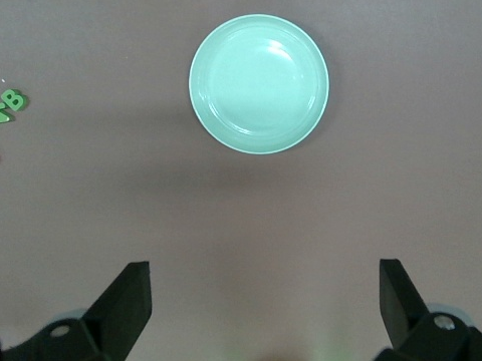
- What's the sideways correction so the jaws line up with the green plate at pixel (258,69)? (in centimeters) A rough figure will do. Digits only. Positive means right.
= -3
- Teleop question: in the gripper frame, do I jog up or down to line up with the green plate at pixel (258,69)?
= up
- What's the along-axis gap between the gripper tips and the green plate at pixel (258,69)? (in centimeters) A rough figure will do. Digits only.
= 42
